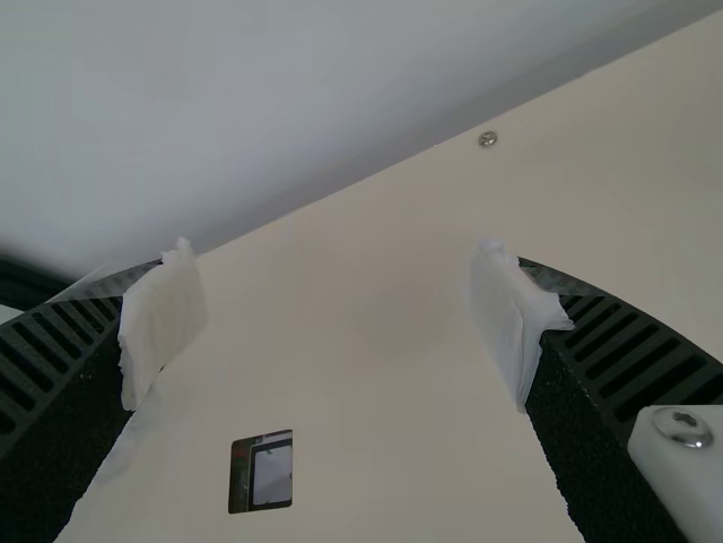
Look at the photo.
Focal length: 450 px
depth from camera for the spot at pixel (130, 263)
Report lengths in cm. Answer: Roughly 56.8 centimetres.
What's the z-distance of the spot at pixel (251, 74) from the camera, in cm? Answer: Around 35.1 centimetres.
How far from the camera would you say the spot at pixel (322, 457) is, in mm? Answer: Approximately 299 millimetres.
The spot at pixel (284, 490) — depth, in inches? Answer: About 12.0 inches from the camera.
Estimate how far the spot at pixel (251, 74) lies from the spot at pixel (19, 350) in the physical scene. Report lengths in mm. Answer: Somewhere around 327 millimetres.
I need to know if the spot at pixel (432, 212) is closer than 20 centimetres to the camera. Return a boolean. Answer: False
